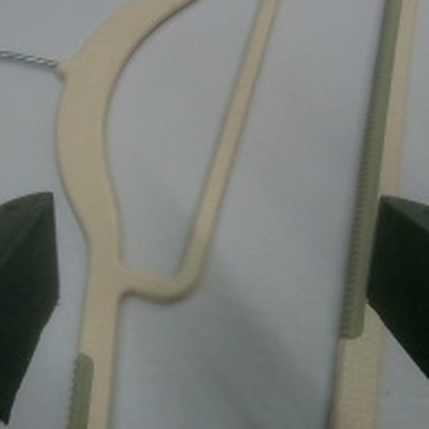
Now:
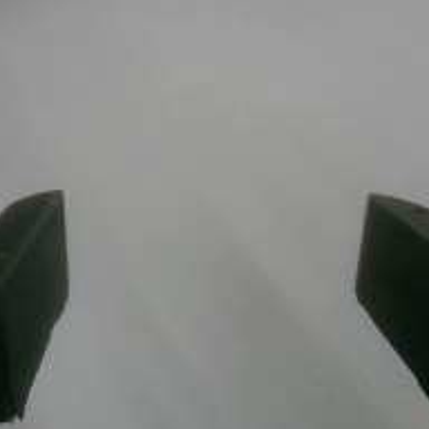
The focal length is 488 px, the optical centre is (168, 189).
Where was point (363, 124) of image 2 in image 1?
[361, 19]
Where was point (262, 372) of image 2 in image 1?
[244, 317]
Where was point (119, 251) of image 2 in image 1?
[64, 176]
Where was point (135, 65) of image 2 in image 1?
out of view
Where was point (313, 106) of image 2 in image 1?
out of view
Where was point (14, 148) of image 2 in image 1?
out of view
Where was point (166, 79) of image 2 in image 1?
out of view
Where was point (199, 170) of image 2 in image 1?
[164, 78]
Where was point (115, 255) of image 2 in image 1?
[58, 182]
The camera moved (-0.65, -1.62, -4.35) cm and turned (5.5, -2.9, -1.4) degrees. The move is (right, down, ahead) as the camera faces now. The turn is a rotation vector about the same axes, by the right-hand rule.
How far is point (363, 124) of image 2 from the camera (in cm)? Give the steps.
Same point in image 1: (361, 19)
Lens distortion: small
With the camera's turn undone = (361, 19) rotated by (-5.5, 2.9, 1.4) degrees = (388, 72)
Shift in y = 72 - 124 = -52 px
Pixels from centre = 72 - 189 = -117 px
Depth = (focal length * move down - pixels from centre * move ahead) / shift = (488 * (-1.62) - (-117) * (-4.35)) / (-52) = (-790.56 - 508.95) / (-52) = -1299.51 / (-52) = 25.0 cm
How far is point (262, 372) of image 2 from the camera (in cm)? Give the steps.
Same point in image 1: (244, 317)
Lens distortion: small
With the camera's turn undone = (244, 317) rotated by (-5.5, 2.9, 1.4) degrees = (268, 372)
Shift in x = 268 - 262 = 6 px, too small to triangulate
Depth ≈ 19.0 cm
